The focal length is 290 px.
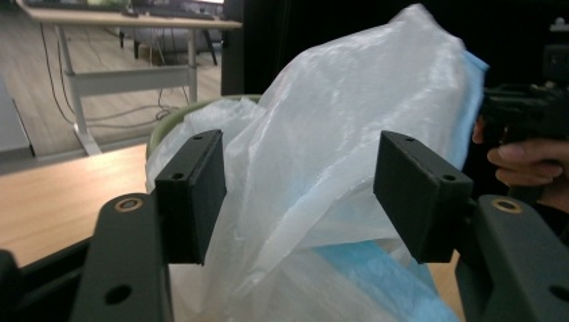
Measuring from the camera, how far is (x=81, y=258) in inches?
2.75

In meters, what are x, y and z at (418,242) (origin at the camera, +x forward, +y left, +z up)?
(0.084, -0.039, -0.024)

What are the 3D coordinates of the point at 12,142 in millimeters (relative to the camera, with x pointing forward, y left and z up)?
(1445, 1358, 91)

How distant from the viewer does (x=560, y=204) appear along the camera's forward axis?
28.2 cm

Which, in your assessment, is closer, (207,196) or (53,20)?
(207,196)

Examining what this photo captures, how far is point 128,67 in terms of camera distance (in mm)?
3064

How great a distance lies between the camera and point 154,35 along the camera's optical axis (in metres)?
2.922

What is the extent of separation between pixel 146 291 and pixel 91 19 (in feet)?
5.302

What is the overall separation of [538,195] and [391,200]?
278 millimetres

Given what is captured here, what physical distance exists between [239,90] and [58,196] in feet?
5.551

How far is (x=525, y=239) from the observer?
0.199ft

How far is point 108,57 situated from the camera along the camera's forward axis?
3294 mm

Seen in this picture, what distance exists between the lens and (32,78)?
2430 mm

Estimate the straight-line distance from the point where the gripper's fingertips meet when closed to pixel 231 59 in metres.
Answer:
2.082

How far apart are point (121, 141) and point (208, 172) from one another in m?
1.973

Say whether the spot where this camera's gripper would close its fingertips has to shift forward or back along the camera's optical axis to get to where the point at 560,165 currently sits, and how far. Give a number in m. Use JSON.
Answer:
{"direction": "forward", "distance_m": 0.152}

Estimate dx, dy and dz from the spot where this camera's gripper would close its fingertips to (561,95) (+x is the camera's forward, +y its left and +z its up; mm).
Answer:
(128, -220, 48)

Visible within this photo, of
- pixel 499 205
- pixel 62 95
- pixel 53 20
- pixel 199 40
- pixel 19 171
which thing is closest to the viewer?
pixel 499 205

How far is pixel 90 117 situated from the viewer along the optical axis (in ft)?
6.613

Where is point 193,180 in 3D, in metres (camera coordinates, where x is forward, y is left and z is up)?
(0.078, 0.024, -0.005)

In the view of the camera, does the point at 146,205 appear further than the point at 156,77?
No

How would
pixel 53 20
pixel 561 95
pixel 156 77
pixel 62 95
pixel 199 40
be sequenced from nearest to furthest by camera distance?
pixel 561 95
pixel 53 20
pixel 156 77
pixel 62 95
pixel 199 40

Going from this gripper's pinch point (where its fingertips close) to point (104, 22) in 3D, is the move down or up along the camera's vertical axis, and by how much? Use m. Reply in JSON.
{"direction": "up", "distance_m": 0.618}

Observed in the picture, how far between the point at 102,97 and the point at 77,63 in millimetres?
1014

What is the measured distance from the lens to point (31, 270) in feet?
0.207

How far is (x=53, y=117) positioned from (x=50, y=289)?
2387 millimetres

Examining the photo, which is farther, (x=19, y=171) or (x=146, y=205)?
(x=19, y=171)
